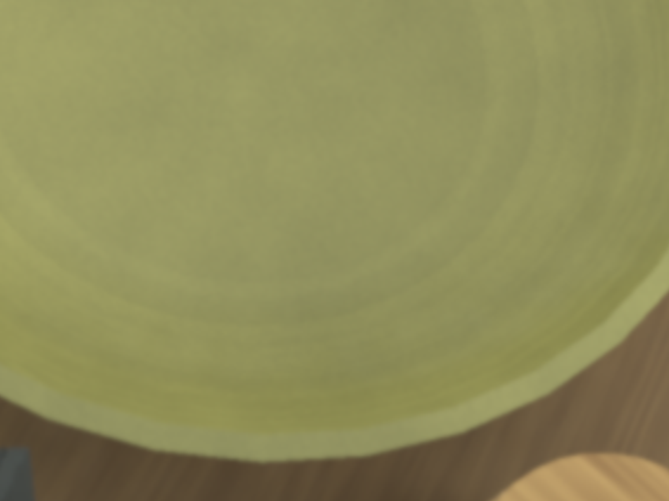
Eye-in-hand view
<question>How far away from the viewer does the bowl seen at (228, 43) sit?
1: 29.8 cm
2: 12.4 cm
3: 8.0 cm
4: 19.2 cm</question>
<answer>4</answer>
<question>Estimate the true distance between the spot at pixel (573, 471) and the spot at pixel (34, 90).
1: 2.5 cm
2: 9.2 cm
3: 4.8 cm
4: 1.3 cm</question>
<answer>2</answer>
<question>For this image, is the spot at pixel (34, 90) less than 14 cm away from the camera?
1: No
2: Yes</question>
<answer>1</answer>
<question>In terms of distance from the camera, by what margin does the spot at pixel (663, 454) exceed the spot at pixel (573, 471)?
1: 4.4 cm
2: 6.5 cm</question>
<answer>1</answer>
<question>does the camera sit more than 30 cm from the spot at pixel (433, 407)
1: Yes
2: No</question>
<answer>2</answer>
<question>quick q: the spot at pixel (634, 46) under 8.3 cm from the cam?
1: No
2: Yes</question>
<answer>1</answer>
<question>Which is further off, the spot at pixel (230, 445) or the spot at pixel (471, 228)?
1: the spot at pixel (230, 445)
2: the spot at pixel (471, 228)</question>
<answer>2</answer>
